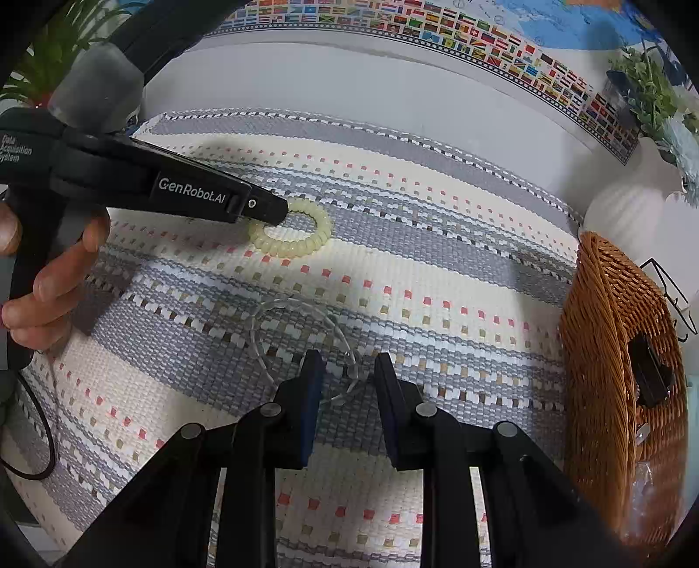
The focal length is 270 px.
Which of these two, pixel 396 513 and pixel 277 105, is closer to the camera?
pixel 396 513

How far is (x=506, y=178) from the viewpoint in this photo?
0.846 feet

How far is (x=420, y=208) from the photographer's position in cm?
21.0

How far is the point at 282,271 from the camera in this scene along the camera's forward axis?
0.517 ft

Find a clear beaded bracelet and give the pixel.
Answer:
[301, 337]

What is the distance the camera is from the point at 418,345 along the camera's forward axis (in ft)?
0.467

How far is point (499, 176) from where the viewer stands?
0.840 feet

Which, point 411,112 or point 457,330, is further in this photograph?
point 411,112

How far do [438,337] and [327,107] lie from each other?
283 millimetres

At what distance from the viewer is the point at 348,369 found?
0.427 feet

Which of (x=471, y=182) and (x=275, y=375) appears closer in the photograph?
(x=275, y=375)

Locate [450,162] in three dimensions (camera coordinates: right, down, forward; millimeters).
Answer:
(109, -139, 252)

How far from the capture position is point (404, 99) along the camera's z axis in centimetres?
24.2

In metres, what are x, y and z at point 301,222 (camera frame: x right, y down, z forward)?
(-0.034, -0.048, 0.183)

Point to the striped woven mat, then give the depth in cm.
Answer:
(436,271), 17.5 cm

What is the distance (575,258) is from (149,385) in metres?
0.386

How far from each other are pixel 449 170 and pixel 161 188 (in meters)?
0.261

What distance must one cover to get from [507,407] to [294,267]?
0.154 metres

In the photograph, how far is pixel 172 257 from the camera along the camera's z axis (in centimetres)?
15.2

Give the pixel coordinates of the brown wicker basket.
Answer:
(607,350)

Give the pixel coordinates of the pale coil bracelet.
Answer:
(290, 233)
